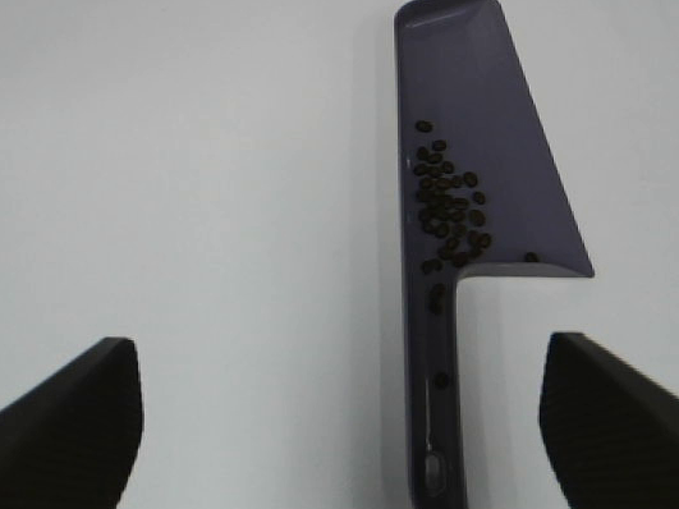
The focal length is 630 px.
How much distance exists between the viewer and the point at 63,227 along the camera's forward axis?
1.372ft

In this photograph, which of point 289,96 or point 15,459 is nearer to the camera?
point 15,459

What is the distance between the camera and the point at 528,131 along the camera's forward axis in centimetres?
44.4

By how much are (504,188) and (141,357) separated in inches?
10.19

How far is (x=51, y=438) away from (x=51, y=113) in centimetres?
41.5

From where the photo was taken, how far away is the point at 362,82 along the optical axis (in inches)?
18.00

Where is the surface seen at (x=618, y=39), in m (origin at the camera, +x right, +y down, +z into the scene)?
(0.211, -0.163, 0.472)

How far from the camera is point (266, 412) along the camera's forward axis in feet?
1.240

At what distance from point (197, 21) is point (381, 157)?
182mm

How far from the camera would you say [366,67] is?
461 millimetres

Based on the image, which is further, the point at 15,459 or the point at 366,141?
the point at 366,141

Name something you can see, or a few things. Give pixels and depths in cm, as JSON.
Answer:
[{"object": "dustpan", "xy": [477, 101], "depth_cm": 45.3}, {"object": "beans", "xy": [453, 205], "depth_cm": 42.1}]

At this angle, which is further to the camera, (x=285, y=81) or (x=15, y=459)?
(x=285, y=81)

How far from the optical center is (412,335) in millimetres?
390

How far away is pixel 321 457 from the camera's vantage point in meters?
0.370

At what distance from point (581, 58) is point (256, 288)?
0.966ft

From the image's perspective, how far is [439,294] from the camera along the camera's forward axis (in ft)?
1.304

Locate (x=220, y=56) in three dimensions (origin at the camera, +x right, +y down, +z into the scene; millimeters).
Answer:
(-89, -147, 464)
